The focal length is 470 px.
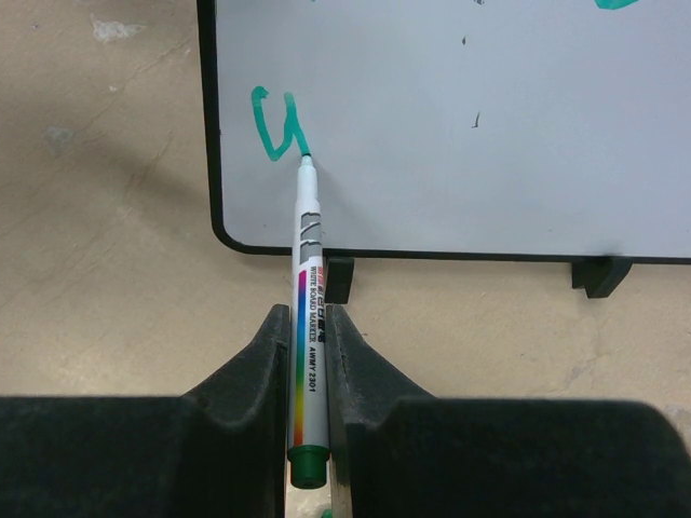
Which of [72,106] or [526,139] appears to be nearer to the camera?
[526,139]

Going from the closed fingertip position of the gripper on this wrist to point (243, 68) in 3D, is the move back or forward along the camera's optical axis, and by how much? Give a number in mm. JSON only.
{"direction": "forward", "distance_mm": 19}

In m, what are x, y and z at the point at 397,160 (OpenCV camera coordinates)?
(0.022, -0.043, 0.206)

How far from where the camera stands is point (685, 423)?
0.307 metres

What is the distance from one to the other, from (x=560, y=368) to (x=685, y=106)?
16.0cm

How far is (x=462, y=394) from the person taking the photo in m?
0.281

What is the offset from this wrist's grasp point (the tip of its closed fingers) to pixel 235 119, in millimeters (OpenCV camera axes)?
(-32, -73, 34)

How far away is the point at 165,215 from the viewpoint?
25.7 centimetres

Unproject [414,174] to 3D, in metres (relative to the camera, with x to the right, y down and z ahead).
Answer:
(0.030, -0.038, 0.212)

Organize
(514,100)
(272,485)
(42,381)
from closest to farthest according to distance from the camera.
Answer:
(272,485), (514,100), (42,381)

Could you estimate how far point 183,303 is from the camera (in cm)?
25.5

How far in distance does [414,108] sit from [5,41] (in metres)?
0.233

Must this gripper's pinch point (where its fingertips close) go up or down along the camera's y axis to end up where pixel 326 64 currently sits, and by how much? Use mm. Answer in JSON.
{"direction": "up", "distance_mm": 88}

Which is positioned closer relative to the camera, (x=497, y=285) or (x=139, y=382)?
(x=139, y=382)

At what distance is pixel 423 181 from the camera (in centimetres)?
21.6

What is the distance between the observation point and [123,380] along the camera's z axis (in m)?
0.246

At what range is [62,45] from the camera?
254mm

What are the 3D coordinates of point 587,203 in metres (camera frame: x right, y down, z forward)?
(0.118, -0.027, 0.238)

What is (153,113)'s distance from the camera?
0.261 meters

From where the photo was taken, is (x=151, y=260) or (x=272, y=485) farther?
(x=151, y=260)

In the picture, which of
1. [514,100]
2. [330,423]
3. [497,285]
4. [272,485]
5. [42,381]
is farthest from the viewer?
[497,285]

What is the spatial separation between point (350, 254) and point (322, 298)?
0.102 m

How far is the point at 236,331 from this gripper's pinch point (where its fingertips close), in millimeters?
123

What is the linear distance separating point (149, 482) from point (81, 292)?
0.252m

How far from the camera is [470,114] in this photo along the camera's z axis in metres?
0.193

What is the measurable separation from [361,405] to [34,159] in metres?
0.258

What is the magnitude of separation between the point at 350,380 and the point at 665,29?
17.8cm
